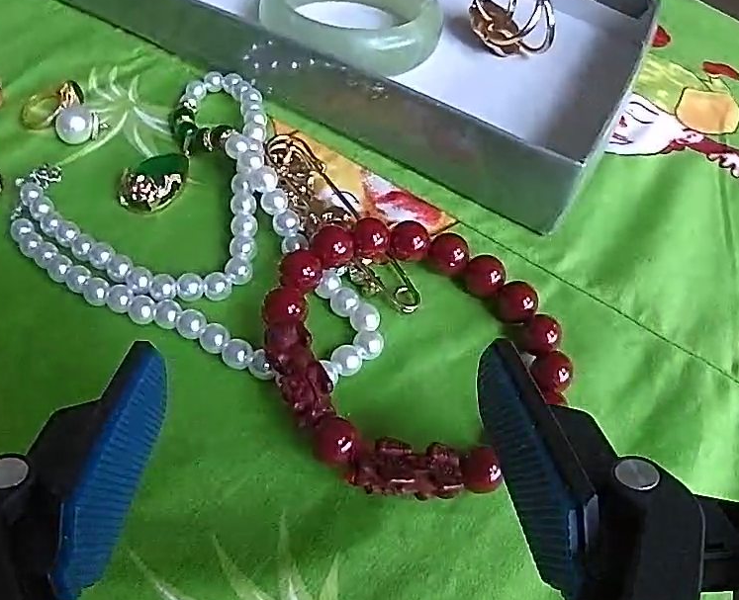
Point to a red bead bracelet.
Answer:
(399, 341)

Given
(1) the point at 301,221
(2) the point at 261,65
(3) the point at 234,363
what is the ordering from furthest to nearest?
(2) the point at 261,65, (1) the point at 301,221, (3) the point at 234,363

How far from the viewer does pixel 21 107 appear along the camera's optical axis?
0.199m

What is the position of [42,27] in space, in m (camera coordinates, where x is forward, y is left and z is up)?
(0.232, 0.152, 0.122)

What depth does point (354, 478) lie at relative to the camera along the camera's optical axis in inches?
5.33

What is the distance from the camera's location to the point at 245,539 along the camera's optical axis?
127mm

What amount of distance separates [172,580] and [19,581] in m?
0.067

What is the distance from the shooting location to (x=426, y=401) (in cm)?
15.4

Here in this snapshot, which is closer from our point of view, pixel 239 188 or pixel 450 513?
pixel 450 513

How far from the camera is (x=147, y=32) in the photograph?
224 mm

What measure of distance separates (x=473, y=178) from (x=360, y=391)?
0.079m

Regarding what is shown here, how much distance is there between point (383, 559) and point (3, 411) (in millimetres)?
99

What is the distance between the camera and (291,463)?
140mm

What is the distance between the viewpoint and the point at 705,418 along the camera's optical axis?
15.6 cm

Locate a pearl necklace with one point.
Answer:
(160, 282)

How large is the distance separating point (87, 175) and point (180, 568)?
13.0 cm

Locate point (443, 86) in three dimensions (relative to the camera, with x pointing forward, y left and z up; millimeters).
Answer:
(232, -31, 84)

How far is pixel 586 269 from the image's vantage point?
0.185 metres

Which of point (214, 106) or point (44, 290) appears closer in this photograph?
point (44, 290)
